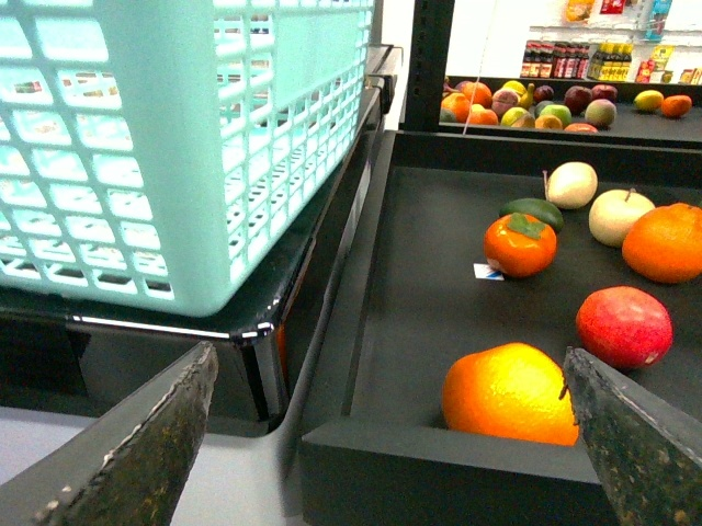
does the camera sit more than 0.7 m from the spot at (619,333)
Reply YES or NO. NO
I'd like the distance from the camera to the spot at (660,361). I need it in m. roughly 0.419 m
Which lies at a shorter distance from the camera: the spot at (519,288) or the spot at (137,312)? the spot at (137,312)
